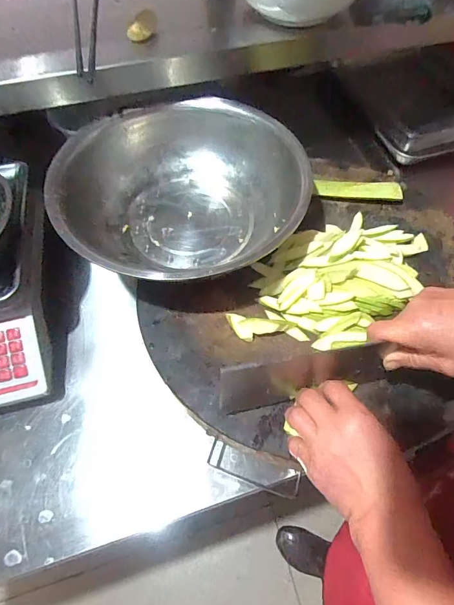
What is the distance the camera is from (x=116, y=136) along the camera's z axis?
55.1cm

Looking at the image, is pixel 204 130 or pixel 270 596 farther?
pixel 270 596

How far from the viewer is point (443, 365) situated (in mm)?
318

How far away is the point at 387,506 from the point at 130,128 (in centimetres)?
56.4

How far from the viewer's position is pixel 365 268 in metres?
0.464

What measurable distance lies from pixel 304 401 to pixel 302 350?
105 millimetres

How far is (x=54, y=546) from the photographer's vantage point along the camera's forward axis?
0.420 m

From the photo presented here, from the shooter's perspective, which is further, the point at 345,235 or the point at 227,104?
the point at 227,104

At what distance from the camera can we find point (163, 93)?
535 mm

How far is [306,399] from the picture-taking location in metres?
0.348

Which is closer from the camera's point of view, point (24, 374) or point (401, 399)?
point (401, 399)

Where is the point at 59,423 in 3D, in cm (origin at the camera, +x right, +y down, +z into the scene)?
(-20.8, 15.1, 48.6)

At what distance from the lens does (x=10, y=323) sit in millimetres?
472

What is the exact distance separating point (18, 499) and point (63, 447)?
0.215 feet

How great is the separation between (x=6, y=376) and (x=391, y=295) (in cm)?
48.2

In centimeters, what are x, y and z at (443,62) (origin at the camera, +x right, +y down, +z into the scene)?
(48.9, -54.2, 78.6)

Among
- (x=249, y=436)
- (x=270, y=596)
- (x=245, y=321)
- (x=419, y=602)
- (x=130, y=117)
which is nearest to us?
(x=419, y=602)

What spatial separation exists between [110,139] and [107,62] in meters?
0.099

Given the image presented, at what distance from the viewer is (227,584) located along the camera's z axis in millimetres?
1057

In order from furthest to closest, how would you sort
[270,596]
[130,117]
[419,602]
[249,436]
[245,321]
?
[270,596], [130,117], [245,321], [249,436], [419,602]

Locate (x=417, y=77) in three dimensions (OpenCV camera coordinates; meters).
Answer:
(0.420, -0.497, 0.771)

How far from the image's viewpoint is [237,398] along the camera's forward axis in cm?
41.9

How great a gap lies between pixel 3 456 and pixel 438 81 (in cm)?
107.9
